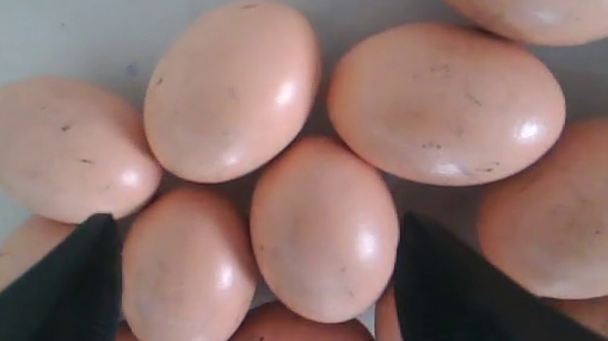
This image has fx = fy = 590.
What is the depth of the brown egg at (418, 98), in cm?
14.1
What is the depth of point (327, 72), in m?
0.185
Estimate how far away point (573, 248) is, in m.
0.144
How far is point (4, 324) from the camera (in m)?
0.079
